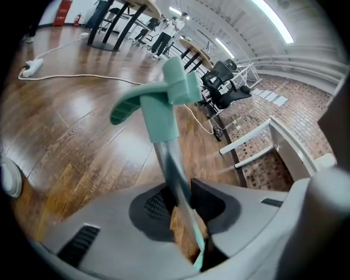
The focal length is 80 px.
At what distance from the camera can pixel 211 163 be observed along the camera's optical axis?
0.686 m

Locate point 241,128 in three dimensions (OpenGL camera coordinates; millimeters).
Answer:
(1319, 192, -1509)

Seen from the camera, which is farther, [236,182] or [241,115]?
[241,115]

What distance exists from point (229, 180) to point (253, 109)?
5.801ft

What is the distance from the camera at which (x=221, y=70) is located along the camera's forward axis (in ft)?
4.690

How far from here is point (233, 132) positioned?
1664 mm

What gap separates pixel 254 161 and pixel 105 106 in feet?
5.636

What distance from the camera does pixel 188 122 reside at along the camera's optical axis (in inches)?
31.92

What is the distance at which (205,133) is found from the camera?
968mm

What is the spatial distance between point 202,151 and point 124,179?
601 mm

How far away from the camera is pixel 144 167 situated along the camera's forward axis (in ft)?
1.035

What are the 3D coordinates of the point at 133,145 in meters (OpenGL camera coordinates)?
(-0.202, -0.034, -0.329)

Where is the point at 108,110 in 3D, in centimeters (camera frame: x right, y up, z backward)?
(-34.4, 13.0, -31.1)

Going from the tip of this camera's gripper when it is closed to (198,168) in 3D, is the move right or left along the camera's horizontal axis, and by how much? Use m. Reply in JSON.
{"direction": "right", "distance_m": 0.118}

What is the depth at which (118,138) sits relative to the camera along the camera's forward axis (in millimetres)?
298

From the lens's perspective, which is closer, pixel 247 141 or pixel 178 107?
pixel 178 107

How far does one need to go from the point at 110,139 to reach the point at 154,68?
1.529 m

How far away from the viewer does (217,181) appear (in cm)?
60.0

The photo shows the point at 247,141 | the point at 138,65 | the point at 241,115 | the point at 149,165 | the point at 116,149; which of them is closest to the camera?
the point at 116,149

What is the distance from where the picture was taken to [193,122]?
897mm

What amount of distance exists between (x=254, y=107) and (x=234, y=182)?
177.8cm

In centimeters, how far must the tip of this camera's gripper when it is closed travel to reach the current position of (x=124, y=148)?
29.8

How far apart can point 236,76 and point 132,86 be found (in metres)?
2.665

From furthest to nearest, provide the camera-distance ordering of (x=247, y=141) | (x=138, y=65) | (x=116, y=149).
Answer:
(x=247, y=141) → (x=138, y=65) → (x=116, y=149)

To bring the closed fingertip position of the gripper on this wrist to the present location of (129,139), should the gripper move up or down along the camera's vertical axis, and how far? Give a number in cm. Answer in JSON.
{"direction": "up", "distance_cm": 4.8}

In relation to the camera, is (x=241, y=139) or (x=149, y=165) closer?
(x=149, y=165)

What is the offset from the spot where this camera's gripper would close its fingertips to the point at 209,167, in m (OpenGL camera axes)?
(0.231, -0.190, -0.521)
